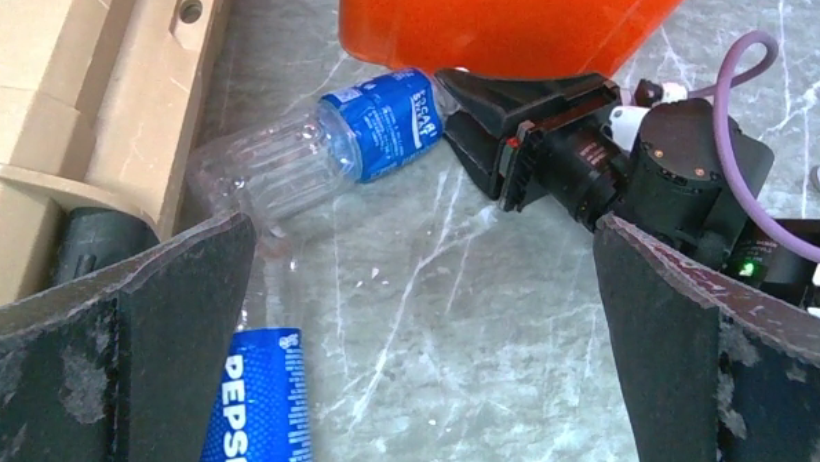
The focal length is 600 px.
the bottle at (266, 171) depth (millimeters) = 421
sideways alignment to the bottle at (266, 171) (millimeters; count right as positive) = -123
